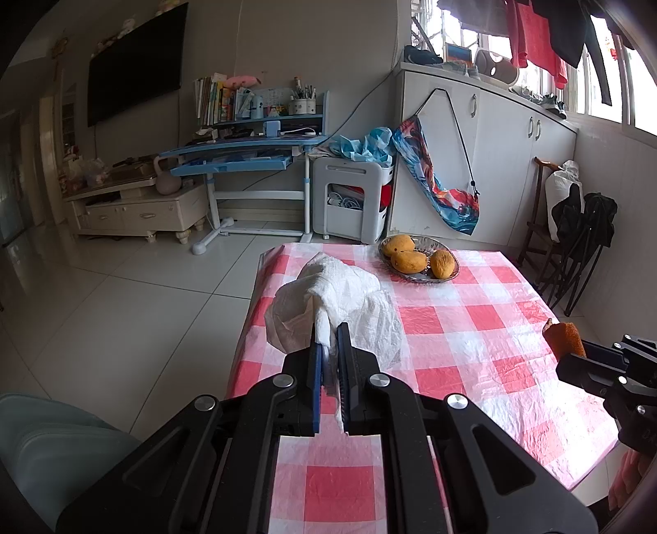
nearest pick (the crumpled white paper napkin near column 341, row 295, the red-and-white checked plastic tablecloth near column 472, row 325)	the crumpled white paper napkin
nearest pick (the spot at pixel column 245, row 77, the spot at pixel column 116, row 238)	the spot at pixel column 245, row 77
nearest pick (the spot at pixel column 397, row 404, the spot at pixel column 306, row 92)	the spot at pixel column 397, row 404
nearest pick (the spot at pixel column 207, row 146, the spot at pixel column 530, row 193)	the spot at pixel column 207, row 146
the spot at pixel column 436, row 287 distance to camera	384 millimetres
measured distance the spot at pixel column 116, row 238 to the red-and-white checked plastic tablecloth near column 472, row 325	2178 millimetres
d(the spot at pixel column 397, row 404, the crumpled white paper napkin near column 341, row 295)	61 millimetres
